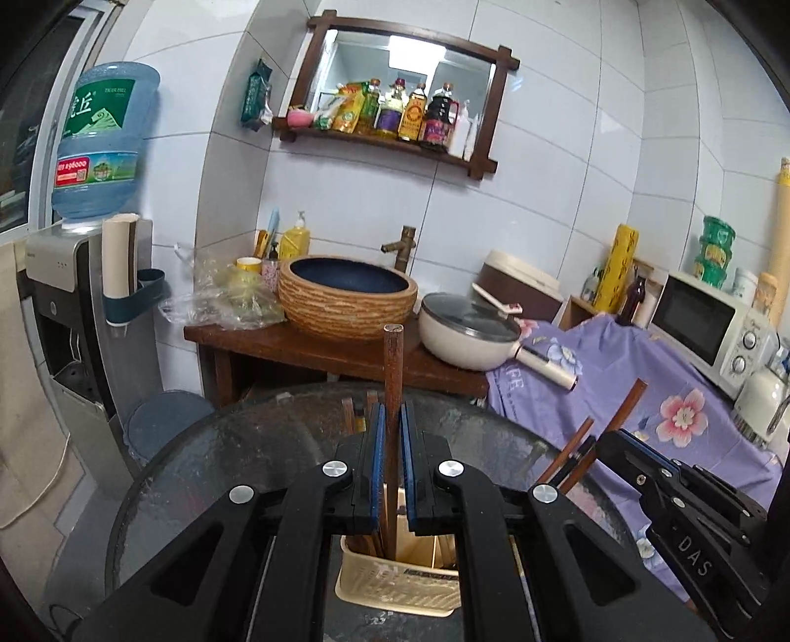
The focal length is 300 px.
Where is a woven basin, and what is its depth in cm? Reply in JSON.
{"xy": [335, 297], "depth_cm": 65.6}
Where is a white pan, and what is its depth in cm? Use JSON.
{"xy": [470, 335], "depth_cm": 69.3}
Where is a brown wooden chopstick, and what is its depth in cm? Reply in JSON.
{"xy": [640, 386], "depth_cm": 12.4}
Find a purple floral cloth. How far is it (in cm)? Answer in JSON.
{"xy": [610, 353], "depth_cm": 81.0}
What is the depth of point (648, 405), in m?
0.616
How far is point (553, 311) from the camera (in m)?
0.915
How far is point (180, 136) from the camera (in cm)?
48.8
